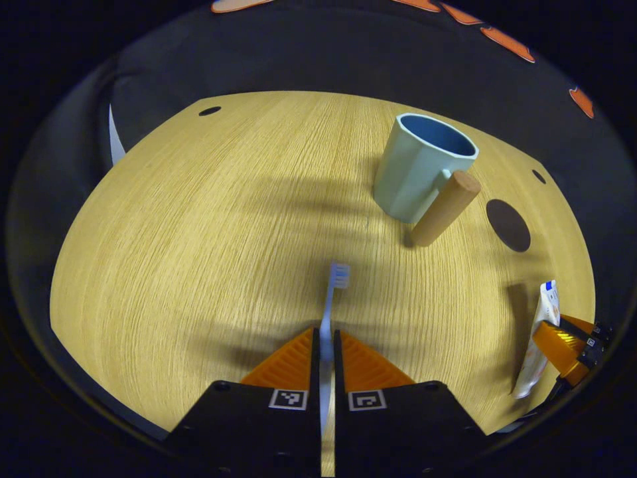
**Question:** Along the viewing direction, how far away is the spot at (241, 386)?
a. 9.3 cm
b. 14.5 cm
c. 3.8 cm
d. 6.0 cm
**Answer:** d

**Question:** what is distance of the spot at (294, 284) to the camera
a. 11.0 cm
b. 18.7 cm
**Answer:** b

**Question:** In this picture, how far from the camera is the spot at (478, 117)?
a. 18.1 cm
b. 35.4 cm
**Answer:** b

**Question:** Is the spot at (182, 235) nearer the camera than the spot at (335, 144), or is it the reverse?
a. the spot at (182, 235)
b. the spot at (335, 144)
**Answer:** a

**Question:** If you measured straight from the spot at (184, 223) to the spot at (266, 116) with a ruler, what would you get?
a. 15.3 cm
b. 31.1 cm
c. 63.1 cm
d. 128.3 cm
**Answer:** b

**Question:** In terms of depth, which comes first from the camera: the spot at (266, 116) or the spot at (184, 223)?
a. the spot at (184, 223)
b. the spot at (266, 116)
**Answer:** a

